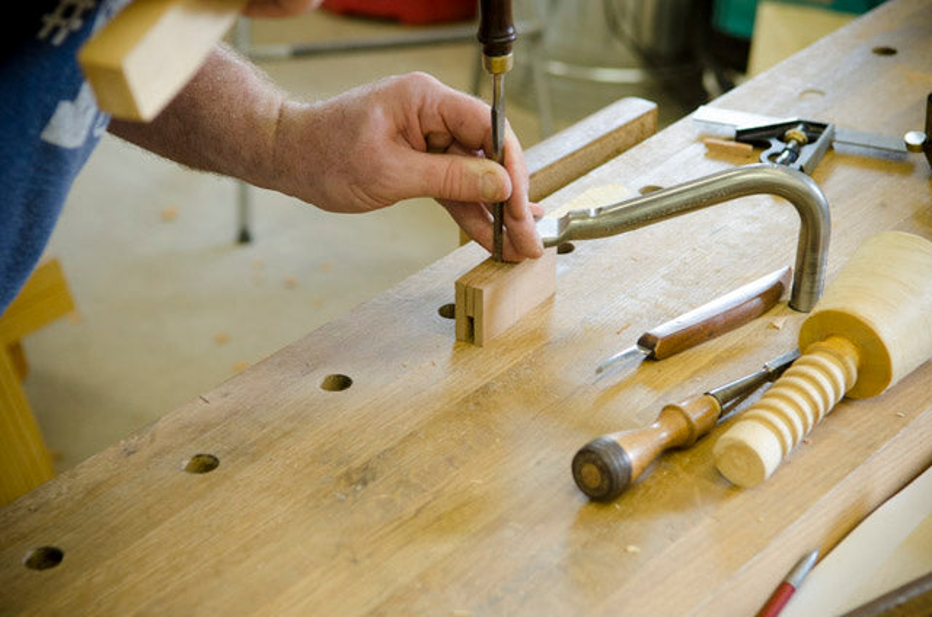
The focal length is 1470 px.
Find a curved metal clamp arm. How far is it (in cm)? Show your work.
Position in the image: (712, 197)
Opposite edges: (540, 220), (829, 223)
Size in the image = sqrt((829 - 540)^2 + (223 - 220)^2) = 289 px
Real size ≈ 19.2 cm
Depth = focal length * real size / size in the image = 1470 * 19.2 / 289 = 97.7 cm
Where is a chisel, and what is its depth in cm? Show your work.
Position in the image: (663, 434)
Opposite edges: (578, 483), (797, 355)
Size in the image = sqrt((797 - 578)^2 + (483 - 355)^2) = 254 px
Real size ≈ 14.9 cm
Depth = focal length * real size / size in the image = 1470 * 14.9 / 254 = 86.2 cm
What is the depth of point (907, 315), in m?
0.905
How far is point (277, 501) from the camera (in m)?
0.870
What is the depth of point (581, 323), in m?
1.005
